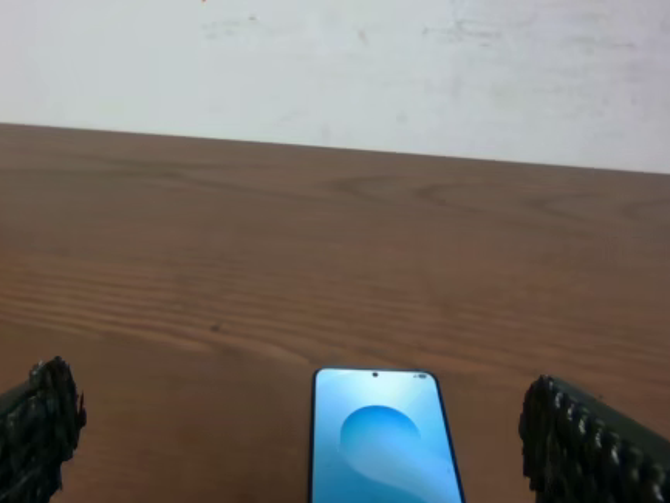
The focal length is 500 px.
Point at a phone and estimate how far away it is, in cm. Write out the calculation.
Location: (381, 437)
Endpoints: (311, 436), (449, 436)
Span in the image = 449 - 311 = 138 px
True span ≈ 7.3 cm
Distance from the camera = focal length · true span / span in the image = 500 · 7.3 / 138 = 26.4 cm
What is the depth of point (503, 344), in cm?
33.8
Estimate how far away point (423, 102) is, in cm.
57.7
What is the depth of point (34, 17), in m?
0.587
